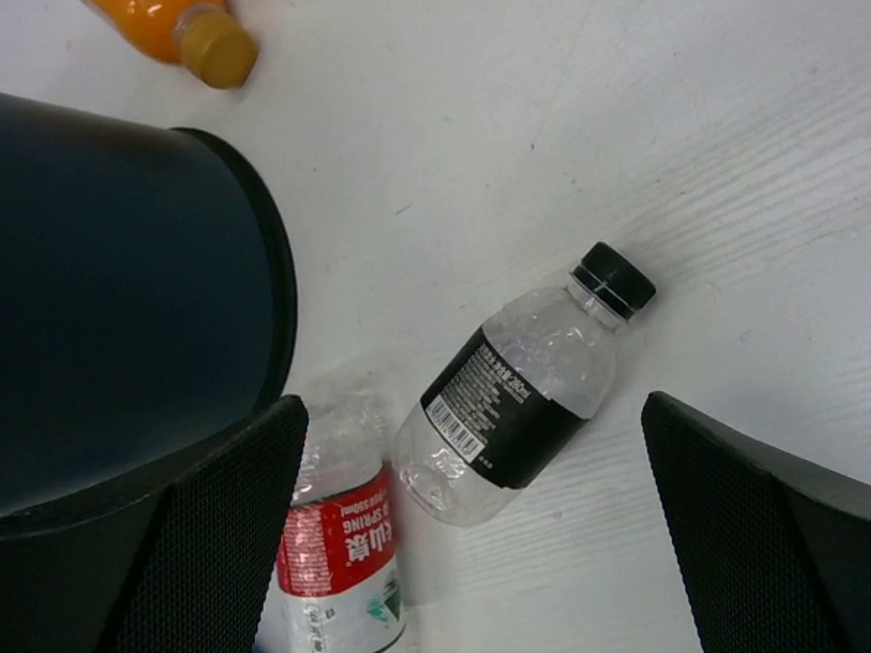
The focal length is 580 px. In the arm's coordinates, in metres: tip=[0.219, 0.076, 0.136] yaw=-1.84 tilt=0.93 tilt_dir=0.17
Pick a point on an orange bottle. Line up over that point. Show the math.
Orange bottle: at (163, 2)
Going straight down, the gripper lands at: (595, 356)
Gap right in the image ≈ -0.246 m
Gap up in the image ≈ 0.189 m
Image right, in the arm's axes = (cos(yaw), sin(yaw)) = (cos(-1.84), sin(-1.84)) = (-0.266, -0.964)
Image up, in the arm's axes = (-sin(yaw), cos(yaw)) = (0.964, -0.266)
Move = gap right × image right + gap up × image up = -0.246 × (-0.266, -0.964) + 0.189 × (0.964, -0.266) = (0.248, 0.187) m
New position = tip + move = (0.219, 0.076) + (0.248, 0.187) = (0.467, 0.263) m
Distance to move = √(0.248² + 0.187²) = 0.311 m
Lined up before the move (within 0.02 m)? 0.311 ≥ 0.02, so no
